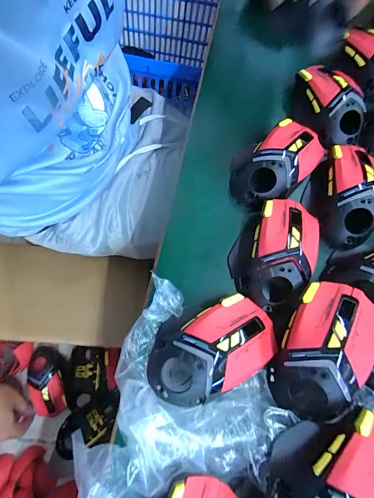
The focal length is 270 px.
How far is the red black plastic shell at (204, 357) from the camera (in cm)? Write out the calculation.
Edge pixels: (148, 382), (272, 321)
True size ≈ 11.9 cm
Size in pixels = sqrt((272 - 148)^2 + (382 - 321)^2) = 138 px
Depth = focal length * true size / size in pixels = 270 * 11.9 / 138 = 23.3 cm
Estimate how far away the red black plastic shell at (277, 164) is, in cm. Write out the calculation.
Edge pixels: (232, 200), (315, 132)
True size ≈ 12.1 cm
Size in pixels = sqrt((315 - 232)^2 + (200 - 132)^2) = 107 px
Depth = focal length * true size / size in pixels = 270 * 12.1 / 107 = 30.5 cm
